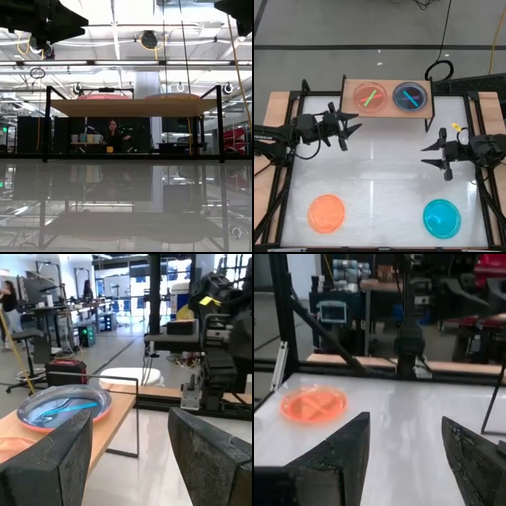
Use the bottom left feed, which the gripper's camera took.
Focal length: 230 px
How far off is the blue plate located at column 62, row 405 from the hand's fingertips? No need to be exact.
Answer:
I'd put it at 305 millimetres.
